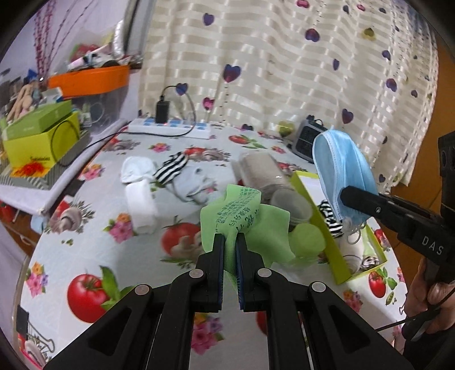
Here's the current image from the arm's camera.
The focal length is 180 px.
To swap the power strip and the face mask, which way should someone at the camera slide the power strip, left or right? right
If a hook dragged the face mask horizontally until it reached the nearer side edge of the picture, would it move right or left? right
